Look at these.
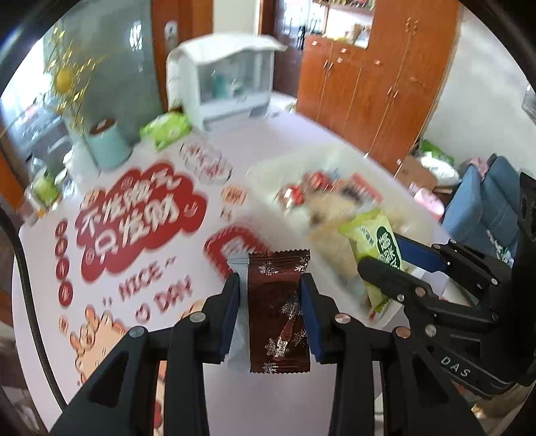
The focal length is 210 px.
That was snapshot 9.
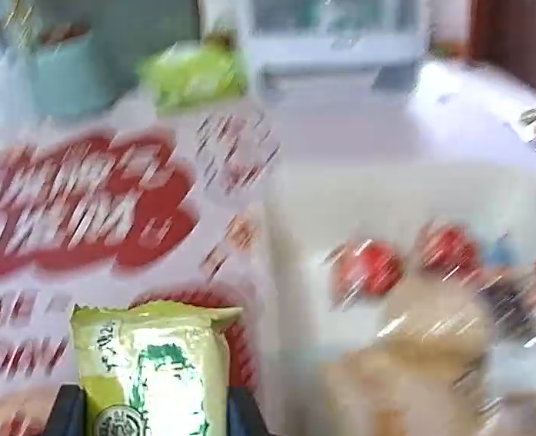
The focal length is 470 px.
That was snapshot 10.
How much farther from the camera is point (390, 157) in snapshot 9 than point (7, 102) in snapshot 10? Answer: 34.7 in
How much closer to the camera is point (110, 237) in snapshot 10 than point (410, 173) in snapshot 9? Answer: 31.8 in
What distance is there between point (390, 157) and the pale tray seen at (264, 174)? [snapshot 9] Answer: 65.2 in
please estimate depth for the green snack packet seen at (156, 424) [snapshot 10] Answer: 4.0 in
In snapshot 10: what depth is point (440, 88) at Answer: 26.8 in
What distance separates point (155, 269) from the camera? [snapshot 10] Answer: 15.1 in
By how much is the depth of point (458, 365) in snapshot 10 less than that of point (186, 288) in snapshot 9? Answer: 1.7 in
